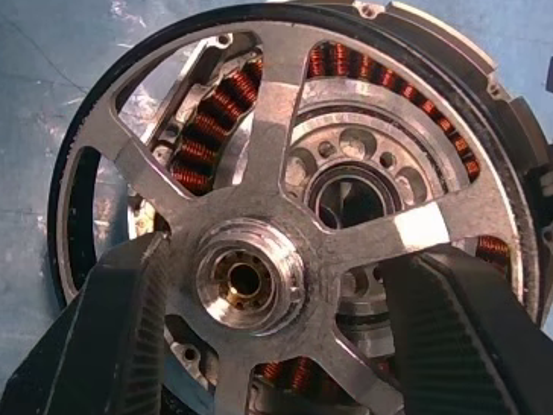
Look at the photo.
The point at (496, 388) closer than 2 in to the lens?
Nope
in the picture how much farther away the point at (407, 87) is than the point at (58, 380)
Approx. 1.6 in
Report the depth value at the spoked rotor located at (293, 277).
Approx. 3.6 in
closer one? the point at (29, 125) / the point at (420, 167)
The point at (420, 167)
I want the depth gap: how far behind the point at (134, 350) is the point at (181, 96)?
Approx. 1.6 in
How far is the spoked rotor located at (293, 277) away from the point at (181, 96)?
Approx. 1.6 in
